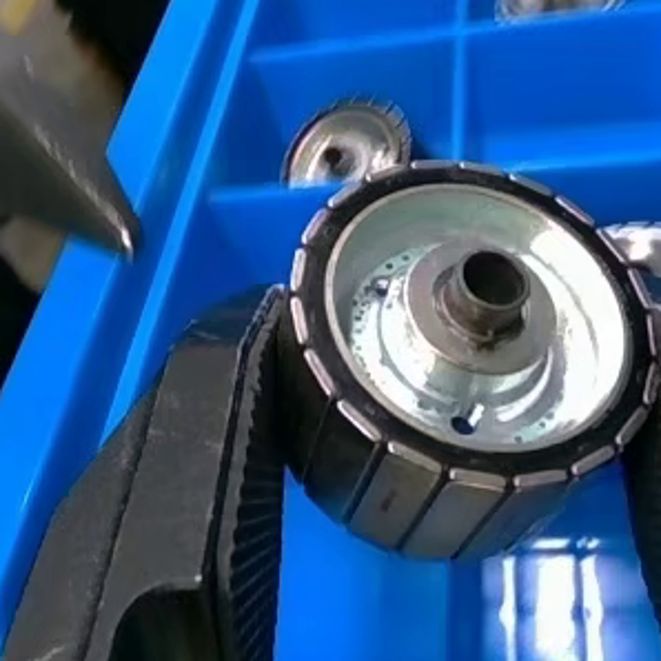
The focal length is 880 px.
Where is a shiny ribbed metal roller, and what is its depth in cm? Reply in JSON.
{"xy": [469, 351], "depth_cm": 8.1}
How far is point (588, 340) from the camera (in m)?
0.085
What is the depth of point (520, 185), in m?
0.100
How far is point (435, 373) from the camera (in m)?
0.081
